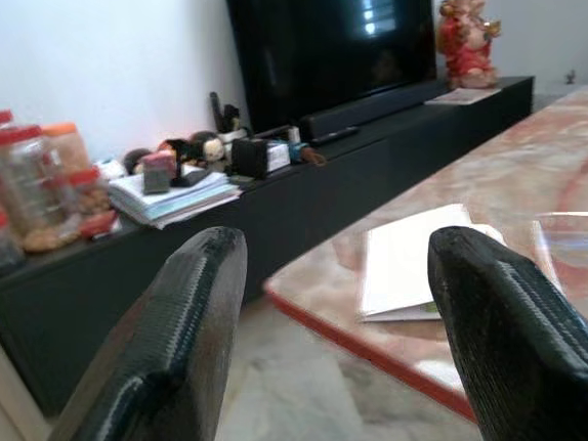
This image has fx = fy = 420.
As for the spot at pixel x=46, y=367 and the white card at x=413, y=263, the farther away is the spot at pixel x=46, y=367.
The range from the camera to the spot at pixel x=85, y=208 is 40.7 inches.
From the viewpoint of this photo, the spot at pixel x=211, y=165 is 52.3 inches away.
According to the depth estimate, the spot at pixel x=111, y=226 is 38.2 inches from the camera.
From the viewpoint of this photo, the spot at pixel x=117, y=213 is 41.3 inches away.
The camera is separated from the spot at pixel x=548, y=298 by 2.5 inches.
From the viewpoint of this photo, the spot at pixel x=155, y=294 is 2.7 inches away.
